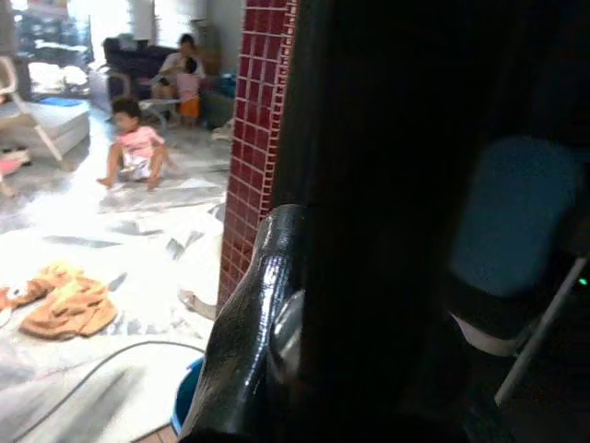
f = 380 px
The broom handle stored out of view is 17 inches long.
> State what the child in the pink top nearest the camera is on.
The child is squatting low on the pale, shiny floor.
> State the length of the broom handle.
17 inches
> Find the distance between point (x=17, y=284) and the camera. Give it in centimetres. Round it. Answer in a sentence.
The distance from the camera to point (x=17, y=284) is 127 cm.
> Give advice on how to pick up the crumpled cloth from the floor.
Pinch a raised fold of the cloth and lift it slowly so it doesn't snag.
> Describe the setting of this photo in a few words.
A bright room in a home
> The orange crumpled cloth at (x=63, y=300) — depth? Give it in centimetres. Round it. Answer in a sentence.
The image puts the orange crumpled cloth at (x=63, y=300) at a depth of 121 cm.
